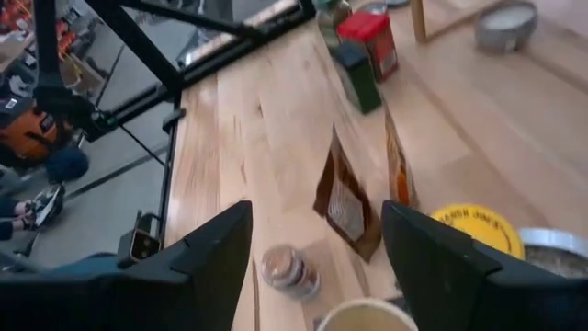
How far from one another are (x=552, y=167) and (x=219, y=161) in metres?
0.412

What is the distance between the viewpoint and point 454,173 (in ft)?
0.998

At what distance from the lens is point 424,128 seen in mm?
353

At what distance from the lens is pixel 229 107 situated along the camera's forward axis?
0.566 metres

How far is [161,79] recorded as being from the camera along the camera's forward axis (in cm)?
66.3

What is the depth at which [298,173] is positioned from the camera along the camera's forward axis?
39.5cm

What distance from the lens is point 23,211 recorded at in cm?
229.5

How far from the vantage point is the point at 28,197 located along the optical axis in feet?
8.062

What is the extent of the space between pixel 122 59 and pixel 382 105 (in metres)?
3.720

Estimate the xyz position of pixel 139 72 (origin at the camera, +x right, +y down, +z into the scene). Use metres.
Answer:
(-1.445, -0.880, 2.825)

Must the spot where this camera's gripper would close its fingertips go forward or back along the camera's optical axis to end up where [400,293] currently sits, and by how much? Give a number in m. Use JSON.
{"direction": "forward", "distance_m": 0.151}

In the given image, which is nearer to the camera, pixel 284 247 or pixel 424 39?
pixel 284 247

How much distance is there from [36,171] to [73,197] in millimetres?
834

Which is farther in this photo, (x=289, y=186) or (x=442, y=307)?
(x=289, y=186)

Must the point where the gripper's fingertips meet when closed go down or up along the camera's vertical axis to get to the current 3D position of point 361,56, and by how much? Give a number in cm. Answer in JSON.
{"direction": "up", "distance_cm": 14.5}

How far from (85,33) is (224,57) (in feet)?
12.339

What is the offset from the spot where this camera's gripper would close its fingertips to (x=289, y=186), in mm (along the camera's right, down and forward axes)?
(-13, 9, 279)

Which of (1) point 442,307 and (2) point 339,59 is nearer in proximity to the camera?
(1) point 442,307

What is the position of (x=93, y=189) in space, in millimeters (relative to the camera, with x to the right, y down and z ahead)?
(-1414, 177, 2120)

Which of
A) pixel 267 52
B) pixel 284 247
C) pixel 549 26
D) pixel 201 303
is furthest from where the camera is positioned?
pixel 267 52

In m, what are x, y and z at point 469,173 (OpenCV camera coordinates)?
(0.178, 0.008, 0.297)

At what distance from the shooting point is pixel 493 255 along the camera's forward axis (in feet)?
0.214

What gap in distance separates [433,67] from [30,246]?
2722mm

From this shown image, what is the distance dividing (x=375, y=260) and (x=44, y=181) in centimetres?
309.8

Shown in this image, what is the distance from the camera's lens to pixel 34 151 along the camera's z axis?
262.8 cm

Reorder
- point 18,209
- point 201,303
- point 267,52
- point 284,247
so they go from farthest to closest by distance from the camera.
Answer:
point 18,209 → point 267,52 → point 284,247 → point 201,303

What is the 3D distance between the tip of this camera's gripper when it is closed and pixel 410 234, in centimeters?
3.2
